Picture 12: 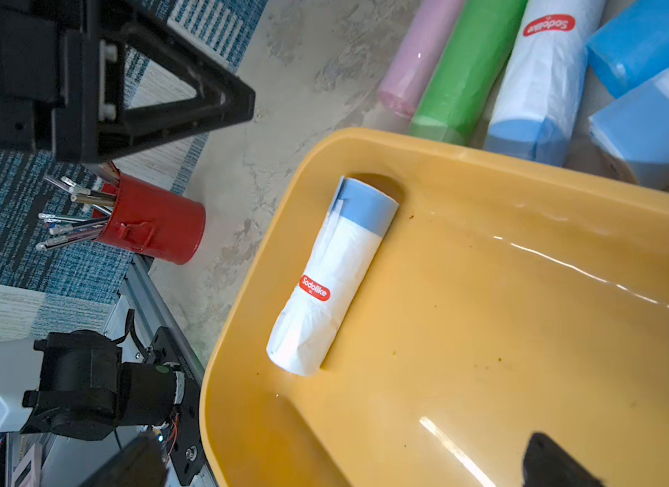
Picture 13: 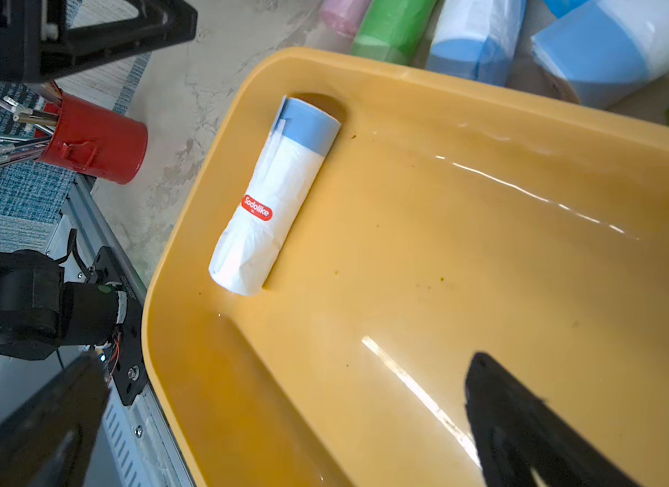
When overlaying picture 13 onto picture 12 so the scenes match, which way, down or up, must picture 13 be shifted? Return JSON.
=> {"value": "down"}
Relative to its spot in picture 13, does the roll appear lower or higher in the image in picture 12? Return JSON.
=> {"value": "lower"}
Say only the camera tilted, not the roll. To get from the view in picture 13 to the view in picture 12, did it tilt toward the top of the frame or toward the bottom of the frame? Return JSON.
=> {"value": "toward the top of the frame"}
